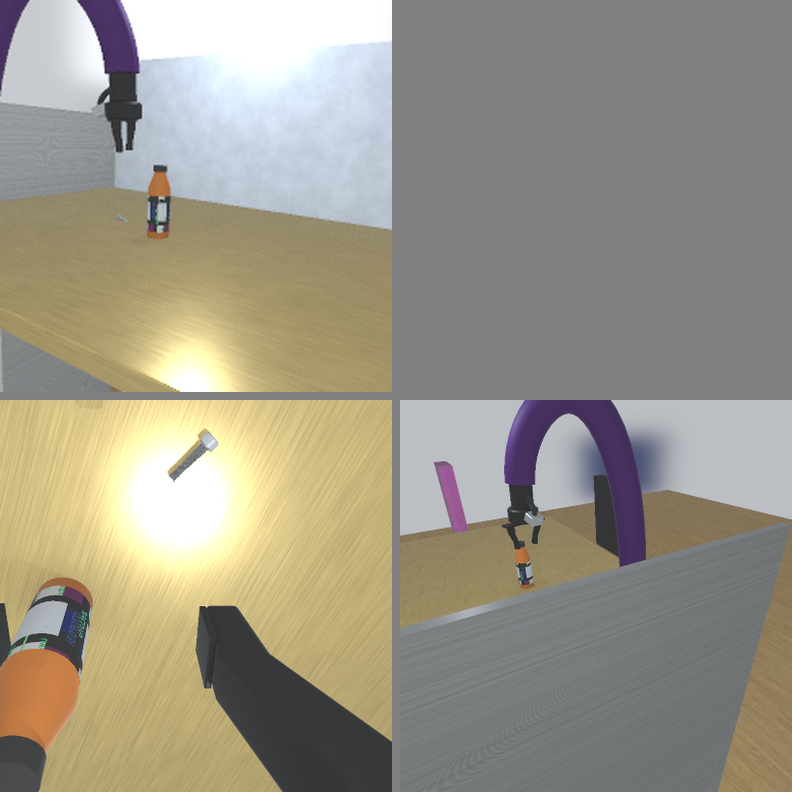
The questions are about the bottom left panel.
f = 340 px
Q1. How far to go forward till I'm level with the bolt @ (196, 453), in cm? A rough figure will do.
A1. It's 18 cm.

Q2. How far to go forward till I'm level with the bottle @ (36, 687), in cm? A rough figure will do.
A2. It's 6 cm.

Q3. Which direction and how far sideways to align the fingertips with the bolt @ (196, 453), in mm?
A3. About 50 mm to the right, I think.

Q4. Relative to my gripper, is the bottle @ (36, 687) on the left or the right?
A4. The bottle @ (36, 687)? left.

